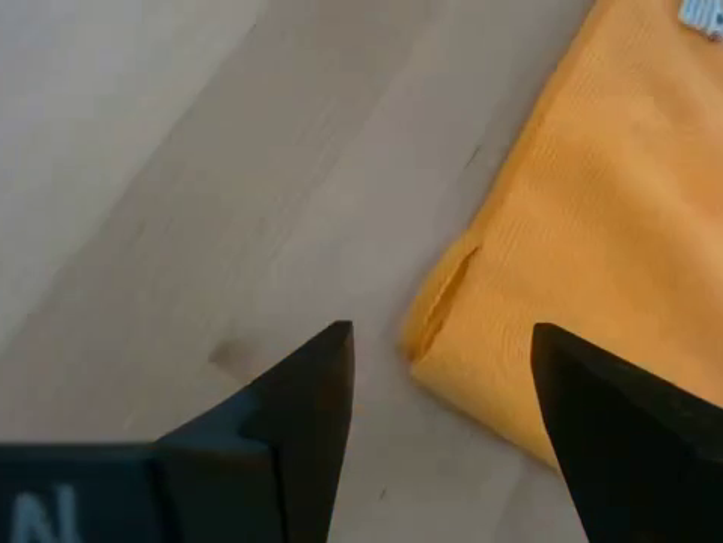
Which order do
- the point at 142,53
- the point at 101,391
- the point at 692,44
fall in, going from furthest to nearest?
1. the point at 692,44
2. the point at 142,53
3. the point at 101,391

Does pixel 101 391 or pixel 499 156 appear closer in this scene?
pixel 101 391

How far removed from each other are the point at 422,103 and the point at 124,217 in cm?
10.2

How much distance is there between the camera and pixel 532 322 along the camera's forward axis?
155 mm

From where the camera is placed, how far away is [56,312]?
0.137 metres

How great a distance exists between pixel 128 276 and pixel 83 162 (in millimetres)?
38

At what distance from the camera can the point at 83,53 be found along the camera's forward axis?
154 mm

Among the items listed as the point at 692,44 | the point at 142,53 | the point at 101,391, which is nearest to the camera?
the point at 101,391

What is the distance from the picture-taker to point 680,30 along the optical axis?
0.618ft

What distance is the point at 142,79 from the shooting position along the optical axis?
15.5cm

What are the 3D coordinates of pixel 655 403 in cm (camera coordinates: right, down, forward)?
(4.1, 1.8, 6.6)

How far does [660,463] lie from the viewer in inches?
2.37

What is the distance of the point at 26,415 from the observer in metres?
0.131

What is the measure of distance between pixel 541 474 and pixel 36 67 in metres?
0.197

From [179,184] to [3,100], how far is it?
5.6 cm

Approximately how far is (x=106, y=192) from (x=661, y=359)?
0.184m

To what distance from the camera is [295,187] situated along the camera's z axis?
0.154 m

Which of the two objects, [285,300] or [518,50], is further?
[518,50]

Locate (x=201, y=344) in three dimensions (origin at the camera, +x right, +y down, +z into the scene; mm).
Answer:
(-45, 21, 140)

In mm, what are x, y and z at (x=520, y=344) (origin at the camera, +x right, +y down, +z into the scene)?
(51, 23, 153)

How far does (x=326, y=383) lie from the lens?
80 mm

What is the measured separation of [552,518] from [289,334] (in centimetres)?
9.6

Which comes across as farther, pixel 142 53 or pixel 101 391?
pixel 142 53
